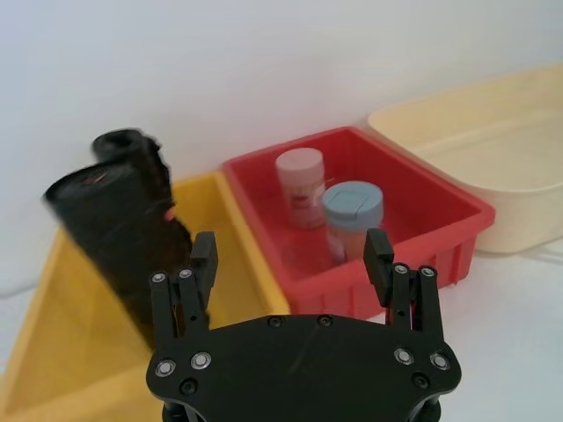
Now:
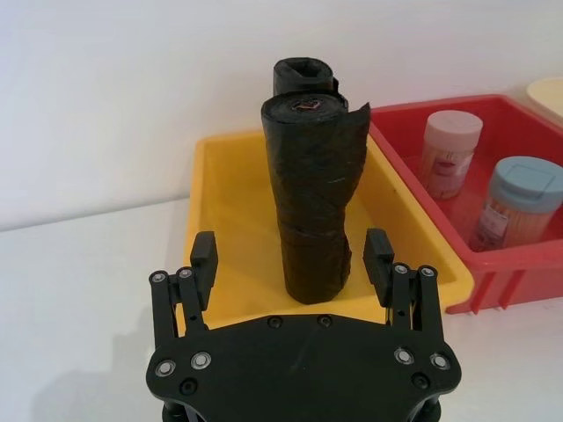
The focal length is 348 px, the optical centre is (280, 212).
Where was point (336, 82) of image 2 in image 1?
[156, 147]
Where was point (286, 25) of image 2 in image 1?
[123, 97]
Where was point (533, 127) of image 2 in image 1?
[373, 152]
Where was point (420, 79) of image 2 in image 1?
[273, 124]
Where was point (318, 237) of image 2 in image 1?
[148, 296]
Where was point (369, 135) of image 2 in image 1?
[227, 184]
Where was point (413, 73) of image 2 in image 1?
[264, 120]
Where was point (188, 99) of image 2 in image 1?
[38, 180]
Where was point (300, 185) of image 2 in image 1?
[104, 252]
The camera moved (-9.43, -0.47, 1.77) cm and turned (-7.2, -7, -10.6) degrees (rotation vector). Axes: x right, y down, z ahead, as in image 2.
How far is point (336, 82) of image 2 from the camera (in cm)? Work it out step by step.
Same point in image 1: (156, 147)
Lens distortion: small
Corrected for the turn = (156, 147) rotated by (7.2, 7, 10.6) degrees = (216, 85)
Parallax in x = 216 - 336 = -120 px
Pixels from centre = 216 - 280 = -64 px
Depth = (focal length * move right - pixels from centre * move ahead) / parallax = (348 * (-9.43) - (-64) * 1.77) / (-120) = (-3281.64 - (-113.28)) / (-120) = -3168.36 / (-120) = 26.4 cm
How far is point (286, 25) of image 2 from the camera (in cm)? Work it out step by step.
Same point in image 1: (123, 97)
Lens distortion: small
Corrected for the turn = (123, 97) rotated by (7.2, 7, 10.6) degrees = (192, 29)
Parallax in x = 192 - 286 = -94 px
Pixels from centre = 192 - 280 = -88 px
Depth = (focal length * move right - pixels from centre * move ahead) / parallax = (348 * (-9.43) - (-88) * 1.77) / (-94) = (-3281.64 - (-155.76)) / (-94) = -3125.88 / (-94) = 33.3 cm
